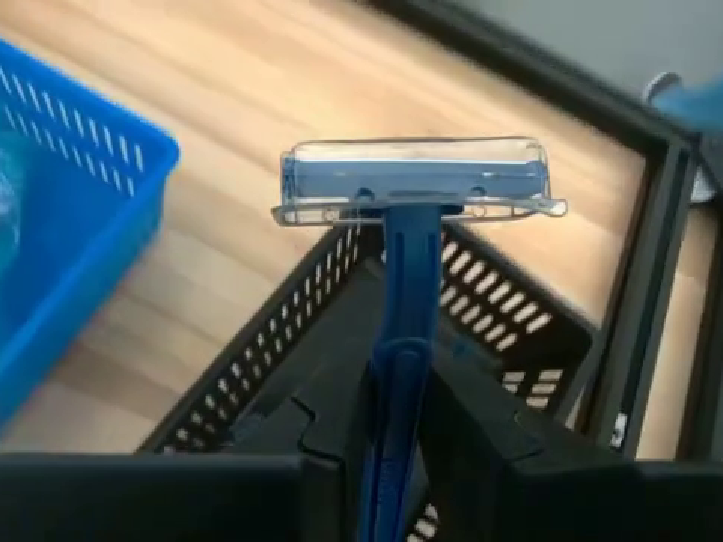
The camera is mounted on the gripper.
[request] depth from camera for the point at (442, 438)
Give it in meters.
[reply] 0.087
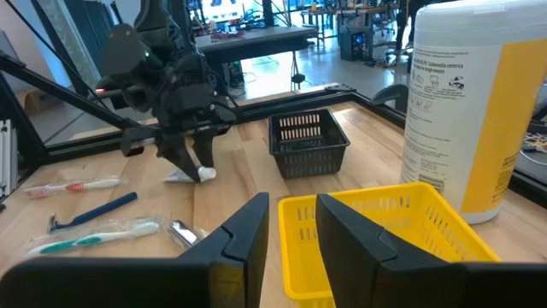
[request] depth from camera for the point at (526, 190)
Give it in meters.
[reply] 0.320
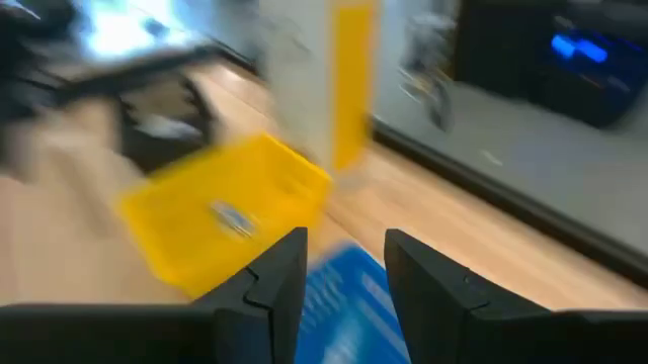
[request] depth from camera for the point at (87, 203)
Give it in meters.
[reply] 0.355
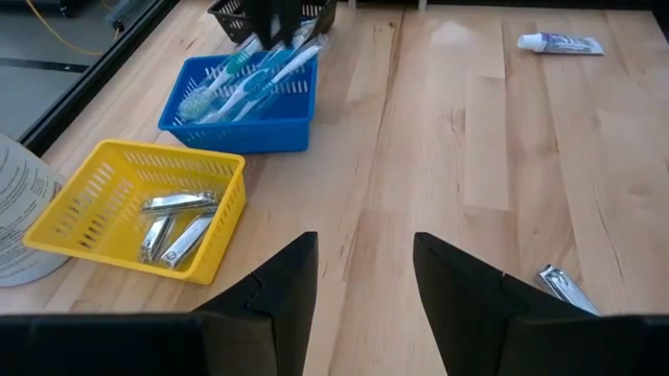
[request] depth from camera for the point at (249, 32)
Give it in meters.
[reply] 0.462
